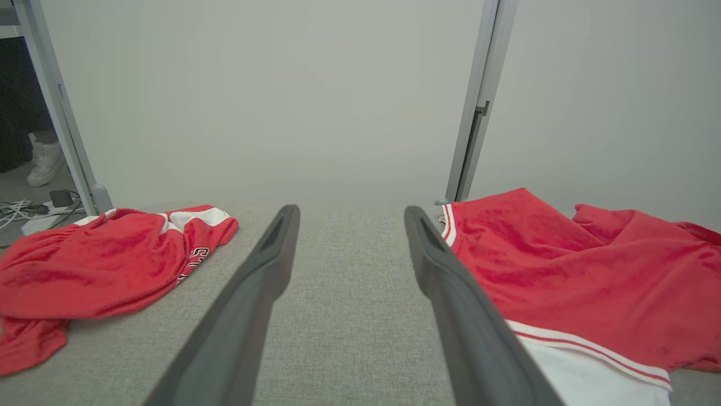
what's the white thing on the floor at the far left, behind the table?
a white shoe
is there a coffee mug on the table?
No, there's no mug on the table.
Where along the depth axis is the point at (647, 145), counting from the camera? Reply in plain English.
It's roughly 67.9 centimeters from the lens.
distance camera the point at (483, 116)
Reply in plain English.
66.3 centimeters.
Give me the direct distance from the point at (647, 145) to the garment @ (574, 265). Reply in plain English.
approx 69.4 centimeters
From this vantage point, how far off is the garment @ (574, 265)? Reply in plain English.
Somewhere near 27.8 centimeters.
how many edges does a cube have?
12 edges
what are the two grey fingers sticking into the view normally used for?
They're used for gripping and picking up objects.
